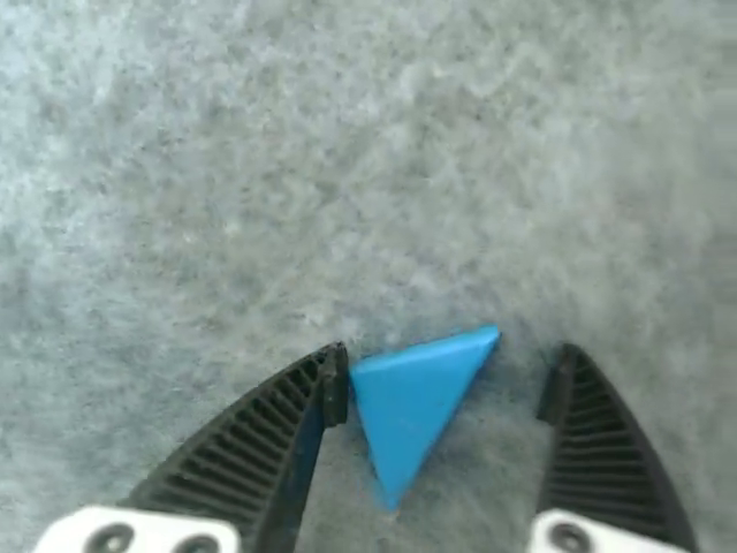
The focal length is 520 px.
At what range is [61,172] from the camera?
127mm

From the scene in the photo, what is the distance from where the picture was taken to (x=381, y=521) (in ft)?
0.42

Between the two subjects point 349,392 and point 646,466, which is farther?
point 349,392

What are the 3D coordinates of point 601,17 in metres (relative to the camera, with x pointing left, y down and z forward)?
(-0.045, -0.053, 0.106)

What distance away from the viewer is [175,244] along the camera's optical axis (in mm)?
125

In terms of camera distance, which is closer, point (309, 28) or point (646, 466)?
point (646, 466)

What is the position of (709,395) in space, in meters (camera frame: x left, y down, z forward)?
(-0.072, 0.026, 0.113)

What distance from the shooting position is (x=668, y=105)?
0.11 meters

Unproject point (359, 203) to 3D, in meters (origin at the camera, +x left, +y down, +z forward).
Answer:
(0.004, -0.017, 0.117)

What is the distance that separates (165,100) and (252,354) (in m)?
0.06

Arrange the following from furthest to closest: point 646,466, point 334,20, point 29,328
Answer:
point 29,328 → point 334,20 → point 646,466

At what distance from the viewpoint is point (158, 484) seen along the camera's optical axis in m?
0.08

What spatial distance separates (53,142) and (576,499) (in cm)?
13.6

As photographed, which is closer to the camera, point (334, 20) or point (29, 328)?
point (334, 20)

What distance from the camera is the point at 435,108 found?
0.11 m

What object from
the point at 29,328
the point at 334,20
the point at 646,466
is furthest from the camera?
the point at 29,328

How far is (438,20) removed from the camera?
0.362 ft

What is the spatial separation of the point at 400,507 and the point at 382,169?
81mm

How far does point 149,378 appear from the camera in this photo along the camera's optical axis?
13.1 centimetres

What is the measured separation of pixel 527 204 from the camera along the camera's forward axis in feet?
0.37

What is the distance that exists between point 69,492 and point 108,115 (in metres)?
0.10

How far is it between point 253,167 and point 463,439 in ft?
0.26

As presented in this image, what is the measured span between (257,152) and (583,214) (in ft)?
0.24
